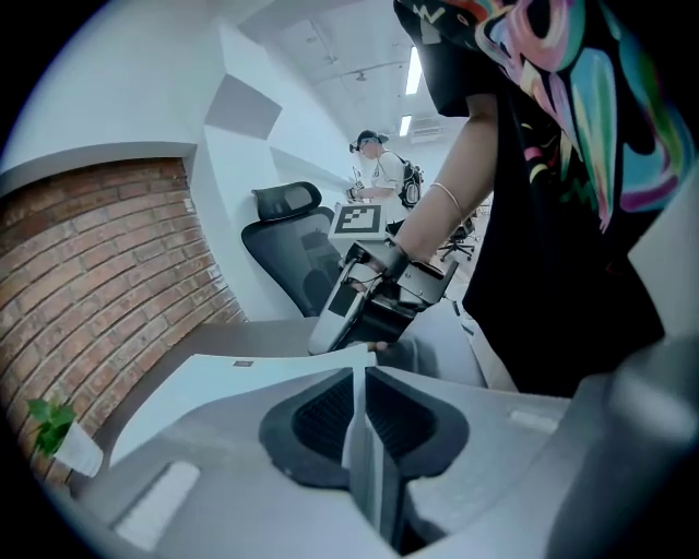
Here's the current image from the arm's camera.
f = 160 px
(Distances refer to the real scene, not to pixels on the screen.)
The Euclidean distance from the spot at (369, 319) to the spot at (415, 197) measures 130.1 cm.
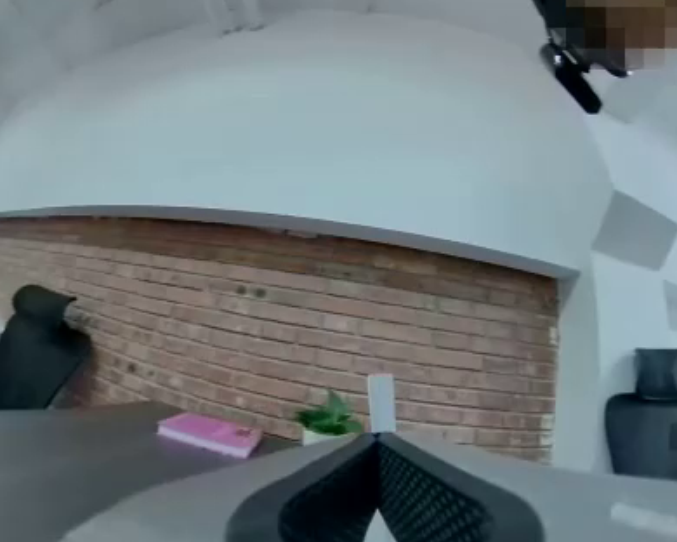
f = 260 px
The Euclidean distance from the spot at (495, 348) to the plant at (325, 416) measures 58.9 cm.
